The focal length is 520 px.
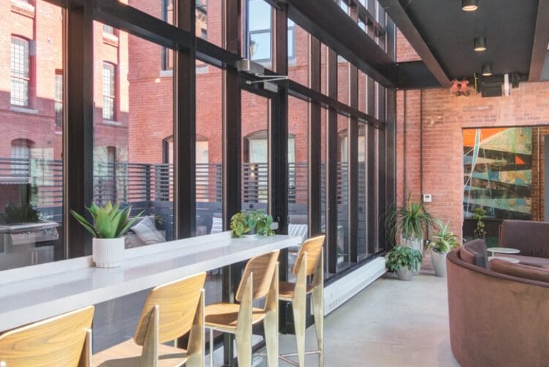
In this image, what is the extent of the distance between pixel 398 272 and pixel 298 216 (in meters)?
3.14

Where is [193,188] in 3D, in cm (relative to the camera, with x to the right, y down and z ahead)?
(-52, 3, 339)

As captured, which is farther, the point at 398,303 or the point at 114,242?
the point at 398,303

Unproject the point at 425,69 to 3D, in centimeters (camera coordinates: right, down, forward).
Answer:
(234, -175, 798)

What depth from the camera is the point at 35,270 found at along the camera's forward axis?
218cm

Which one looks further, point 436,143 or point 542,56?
point 436,143

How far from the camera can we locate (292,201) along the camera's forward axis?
5.14 m

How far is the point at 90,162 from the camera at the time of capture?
2.55 meters

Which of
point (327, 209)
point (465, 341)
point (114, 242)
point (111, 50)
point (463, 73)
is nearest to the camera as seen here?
point (114, 242)

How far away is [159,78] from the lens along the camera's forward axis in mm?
3282

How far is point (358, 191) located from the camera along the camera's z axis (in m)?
6.93

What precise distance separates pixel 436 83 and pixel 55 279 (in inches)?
281

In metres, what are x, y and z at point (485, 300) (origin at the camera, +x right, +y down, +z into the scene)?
(1.44, 0.80, 3.53)

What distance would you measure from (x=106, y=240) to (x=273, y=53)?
8.89 ft

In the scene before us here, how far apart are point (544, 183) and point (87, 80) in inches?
375

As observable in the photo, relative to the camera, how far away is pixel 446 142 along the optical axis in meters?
8.32

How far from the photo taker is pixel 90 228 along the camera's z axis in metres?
2.43

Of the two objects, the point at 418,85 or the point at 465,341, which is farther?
the point at 418,85

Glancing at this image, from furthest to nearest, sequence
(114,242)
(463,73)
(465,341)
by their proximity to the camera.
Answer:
(463,73)
(465,341)
(114,242)

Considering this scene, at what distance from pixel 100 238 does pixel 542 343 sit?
2.63m

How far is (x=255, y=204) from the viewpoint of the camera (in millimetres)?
4482

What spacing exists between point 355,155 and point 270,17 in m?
2.72

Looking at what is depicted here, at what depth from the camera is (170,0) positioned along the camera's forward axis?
3.28m
